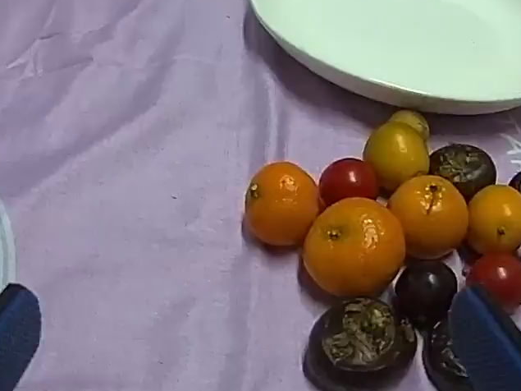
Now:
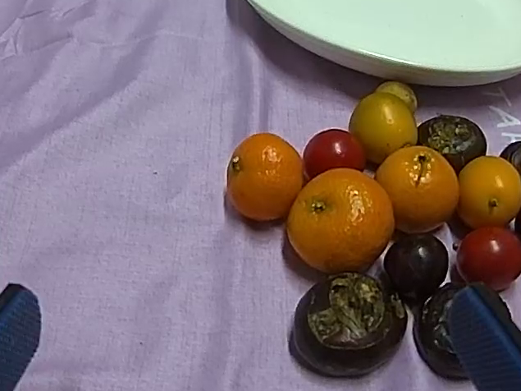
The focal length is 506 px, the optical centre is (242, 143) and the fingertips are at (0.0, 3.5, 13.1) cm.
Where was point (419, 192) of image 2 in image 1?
[430, 220]
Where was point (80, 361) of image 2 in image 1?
[98, 377]
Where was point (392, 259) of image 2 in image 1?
[403, 284]
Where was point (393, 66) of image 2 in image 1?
[406, 95]
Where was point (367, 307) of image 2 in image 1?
[378, 331]
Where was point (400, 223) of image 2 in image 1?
[412, 250]
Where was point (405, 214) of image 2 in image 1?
[416, 241]
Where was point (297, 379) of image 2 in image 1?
out of view
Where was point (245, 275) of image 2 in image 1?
[261, 298]
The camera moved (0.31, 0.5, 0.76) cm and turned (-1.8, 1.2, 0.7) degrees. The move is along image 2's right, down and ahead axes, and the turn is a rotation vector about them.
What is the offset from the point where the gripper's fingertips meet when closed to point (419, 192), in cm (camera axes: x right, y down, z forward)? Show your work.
Same point in image 1: (430, 220)
Lens distortion: too large to triangulate
Depth by eye ≈ 20.9 cm
Right of the camera ≈ 7.7 cm
Down from the camera ≈ 2.1 cm
Offset = (right, down, depth) − fingertips = (7.7, 2.1, 20.9) − (0.0, 3.5, 13.1) = (7.7, -1.4, 7.8) cm
Is that point where the fingertips would close? no
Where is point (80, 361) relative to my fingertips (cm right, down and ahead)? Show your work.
Same point in image 1: (98, 377)
Lens distortion: too large to triangulate
Depth by eye ≈ 17.9 cm
Right of the camera ≈ -6.4 cm
Down from the camera ≈ 8.6 cm
Offset = (right, down, depth) − fingertips = (-6.4, 8.6, 17.9) − (0.0, 3.5, 13.1) = (-6.4, 5.1, 4.8) cm
Is that point where the fingertips would close? no
